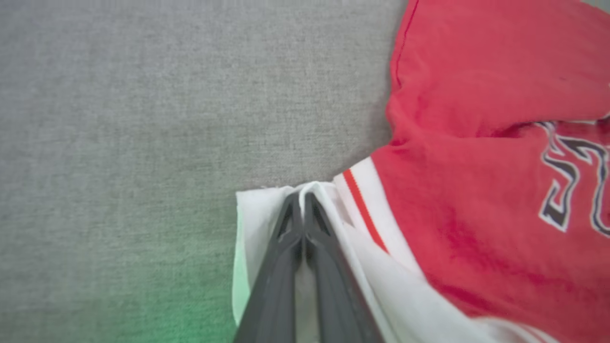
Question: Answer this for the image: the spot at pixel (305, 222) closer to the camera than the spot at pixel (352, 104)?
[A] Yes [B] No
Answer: [A] Yes

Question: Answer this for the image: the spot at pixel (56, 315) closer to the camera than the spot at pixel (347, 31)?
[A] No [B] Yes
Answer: [B] Yes

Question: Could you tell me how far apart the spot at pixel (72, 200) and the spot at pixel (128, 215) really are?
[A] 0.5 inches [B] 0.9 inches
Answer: [B] 0.9 inches

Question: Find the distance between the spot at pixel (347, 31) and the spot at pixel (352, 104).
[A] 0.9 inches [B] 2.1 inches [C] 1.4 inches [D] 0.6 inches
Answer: [B] 2.1 inches

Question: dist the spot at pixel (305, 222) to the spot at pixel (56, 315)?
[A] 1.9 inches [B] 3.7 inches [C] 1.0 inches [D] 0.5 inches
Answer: [B] 3.7 inches

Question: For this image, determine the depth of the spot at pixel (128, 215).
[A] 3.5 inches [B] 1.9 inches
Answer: [A] 3.5 inches

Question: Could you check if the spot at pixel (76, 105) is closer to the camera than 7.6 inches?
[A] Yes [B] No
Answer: [A] Yes

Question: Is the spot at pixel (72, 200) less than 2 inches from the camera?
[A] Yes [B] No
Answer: [B] No

